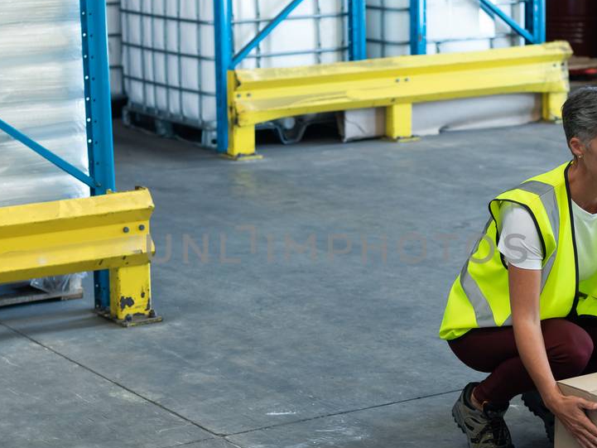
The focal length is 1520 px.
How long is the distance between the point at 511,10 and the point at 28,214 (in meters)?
6.38

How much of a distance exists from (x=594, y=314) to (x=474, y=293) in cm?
40

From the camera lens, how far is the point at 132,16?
11845 mm

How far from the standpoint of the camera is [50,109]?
7107mm

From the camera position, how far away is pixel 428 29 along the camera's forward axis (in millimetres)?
11439

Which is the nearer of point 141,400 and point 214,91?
point 141,400

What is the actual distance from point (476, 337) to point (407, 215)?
400cm

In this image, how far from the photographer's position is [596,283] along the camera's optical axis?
487 centimetres

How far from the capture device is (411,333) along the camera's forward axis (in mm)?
6586

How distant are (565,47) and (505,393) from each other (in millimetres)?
7362

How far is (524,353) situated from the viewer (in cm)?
457

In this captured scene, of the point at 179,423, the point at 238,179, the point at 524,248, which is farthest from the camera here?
the point at 238,179

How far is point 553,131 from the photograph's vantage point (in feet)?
38.4

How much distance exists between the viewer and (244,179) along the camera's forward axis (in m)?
10.0

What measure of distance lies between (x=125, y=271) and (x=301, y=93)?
430 cm

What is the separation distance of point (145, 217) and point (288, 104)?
4.31m

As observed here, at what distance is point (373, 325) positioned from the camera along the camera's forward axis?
6707mm

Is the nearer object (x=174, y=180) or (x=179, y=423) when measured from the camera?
(x=179, y=423)

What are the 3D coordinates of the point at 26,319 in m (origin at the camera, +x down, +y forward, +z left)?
(0.43, 6.91, 1.23)

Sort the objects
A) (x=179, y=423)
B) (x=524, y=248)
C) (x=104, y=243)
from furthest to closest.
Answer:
(x=104, y=243) > (x=179, y=423) > (x=524, y=248)

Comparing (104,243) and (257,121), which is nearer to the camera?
(104,243)

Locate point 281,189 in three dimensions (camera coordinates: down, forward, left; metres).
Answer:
(-0.22, 9.70, 0.11)

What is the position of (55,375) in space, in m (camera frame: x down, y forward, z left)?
(0.60, 6.09, 0.97)
